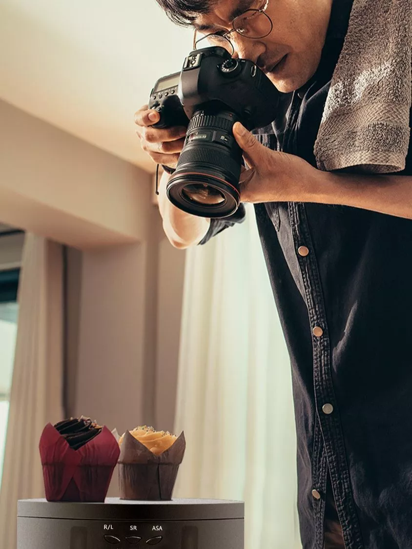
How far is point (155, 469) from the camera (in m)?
0.947
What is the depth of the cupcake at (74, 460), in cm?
88.7
